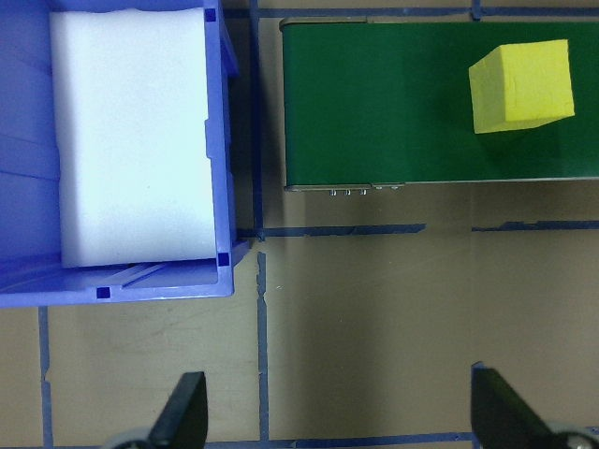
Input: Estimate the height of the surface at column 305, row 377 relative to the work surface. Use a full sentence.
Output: Relative to the work surface, the height of the surface at column 305, row 377 is 0.0 cm.
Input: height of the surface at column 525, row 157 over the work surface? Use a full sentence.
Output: The surface at column 525, row 157 is 7.1 cm above the work surface.
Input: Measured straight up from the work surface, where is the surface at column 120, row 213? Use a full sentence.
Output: Relative to the work surface, the height of the surface at column 120, row 213 is 3.9 cm.
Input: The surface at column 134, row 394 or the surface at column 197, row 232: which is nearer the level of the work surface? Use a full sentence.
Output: The one that's lower is the surface at column 134, row 394.
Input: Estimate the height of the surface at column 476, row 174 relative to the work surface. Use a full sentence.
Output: Relative to the work surface, the height of the surface at column 476, row 174 is 7.2 cm.
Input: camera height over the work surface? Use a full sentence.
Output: The lens's height over the work surface is 47.4 cm.
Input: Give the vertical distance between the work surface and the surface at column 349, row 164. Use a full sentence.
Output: Measured up from the work surface, the surface at column 349, row 164 is at 7.1 cm.
